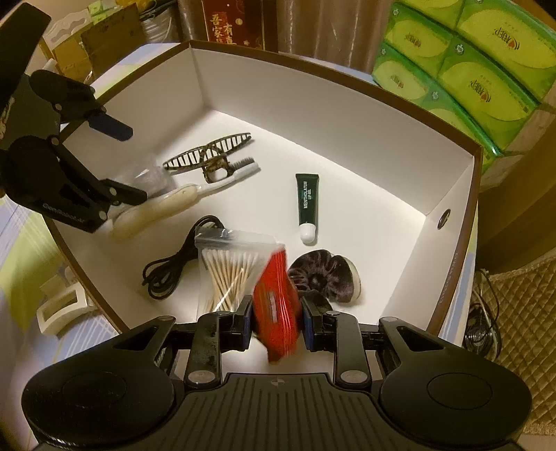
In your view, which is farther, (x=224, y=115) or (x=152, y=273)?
(x=224, y=115)

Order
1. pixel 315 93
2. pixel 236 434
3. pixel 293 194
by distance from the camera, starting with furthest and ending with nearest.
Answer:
1. pixel 293 194
2. pixel 315 93
3. pixel 236 434

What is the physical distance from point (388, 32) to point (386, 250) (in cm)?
41.6

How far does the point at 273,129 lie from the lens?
330mm

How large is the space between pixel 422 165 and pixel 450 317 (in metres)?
0.168

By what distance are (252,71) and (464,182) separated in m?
0.258

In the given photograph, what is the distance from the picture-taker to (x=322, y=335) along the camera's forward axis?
0.093 metres

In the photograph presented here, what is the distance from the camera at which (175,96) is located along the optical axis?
11.88 inches

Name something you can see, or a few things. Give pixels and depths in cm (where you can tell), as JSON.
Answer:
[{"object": "box", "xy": [467, 222], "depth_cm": 14.4}, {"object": "black cable", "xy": [173, 270]}, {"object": "red packet", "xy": [276, 308], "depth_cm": 11.4}, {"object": "tabletop", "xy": [21, 249]}, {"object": "white clip", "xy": [60, 308], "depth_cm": 21.6}, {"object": "green lip-gel tube", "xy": [307, 204], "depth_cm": 27.8}]

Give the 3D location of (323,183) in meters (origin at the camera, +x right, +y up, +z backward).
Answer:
(0.054, 0.067, -0.301)

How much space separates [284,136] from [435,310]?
28.3cm

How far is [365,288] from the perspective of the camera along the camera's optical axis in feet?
0.815

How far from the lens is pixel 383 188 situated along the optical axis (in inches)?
11.60

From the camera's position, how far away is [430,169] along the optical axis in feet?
0.742

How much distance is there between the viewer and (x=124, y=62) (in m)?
0.486

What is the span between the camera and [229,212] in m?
0.286

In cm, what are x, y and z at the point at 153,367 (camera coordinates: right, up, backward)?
(-3.2, -3.3, -5.7)

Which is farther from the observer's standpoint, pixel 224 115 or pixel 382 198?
pixel 224 115
